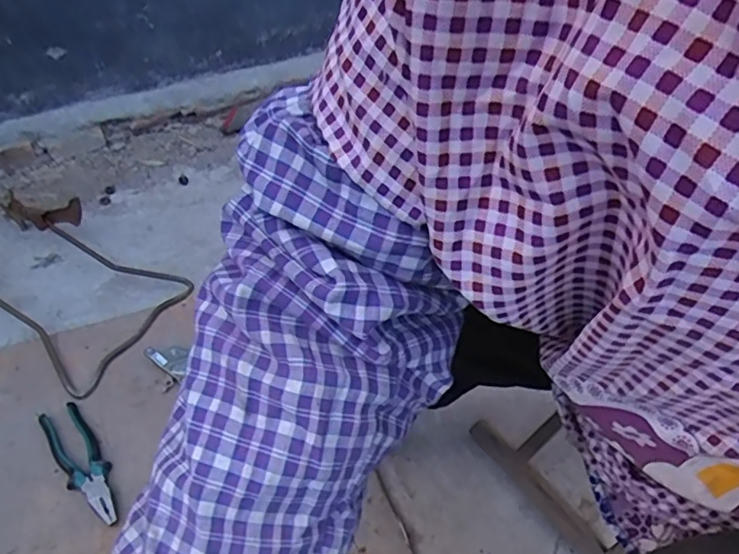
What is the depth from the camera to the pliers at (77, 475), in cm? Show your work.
Edges: (65, 404), (116, 522)
Actual size across the view ~ 17.4 cm
Size in the image = sqrt((116 - 65)**2 + (522 - 404)**2) = 129 px
Focal length ~ 560 px
Distance = focal length * actual size / size in the image = 560 * 17.4 / 129 = 75.5 cm
